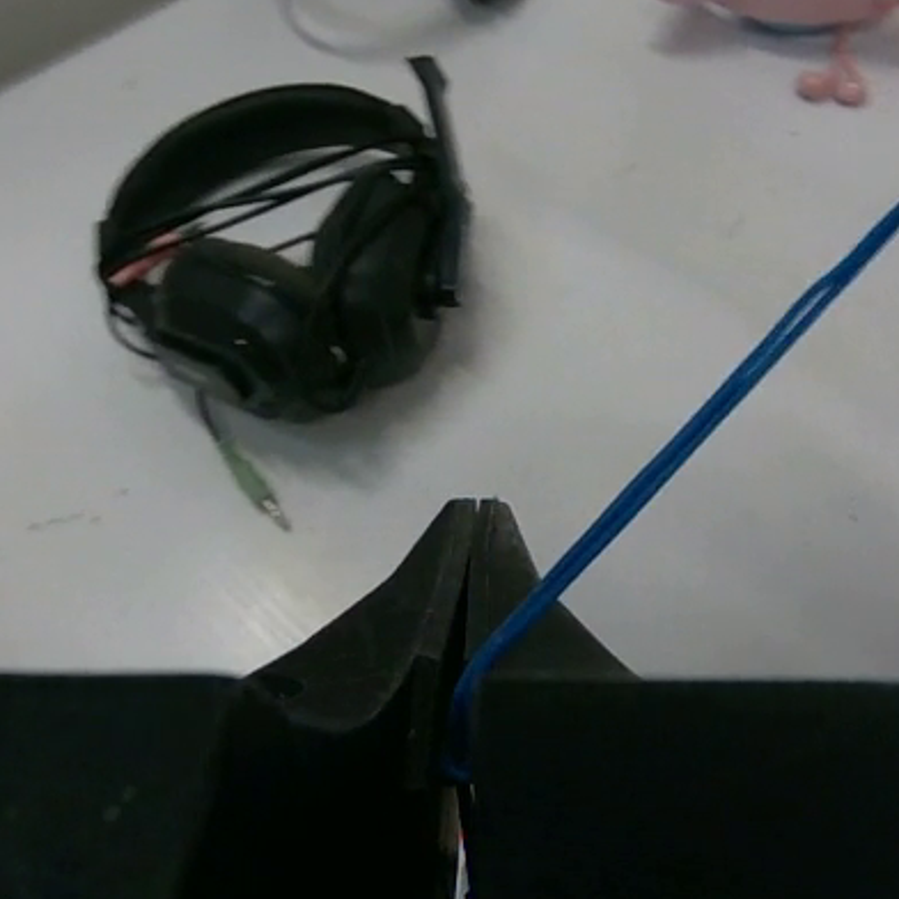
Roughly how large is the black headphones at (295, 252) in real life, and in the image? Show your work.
Real size ≈ 15.4 cm
Opposite edges: (106, 292), (469, 216)
Size in pixels = √((469 − 106)² + (292 − 216)²) = 371 px
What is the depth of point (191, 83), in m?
0.507
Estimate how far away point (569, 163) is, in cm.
46.6
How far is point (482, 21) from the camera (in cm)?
53.5
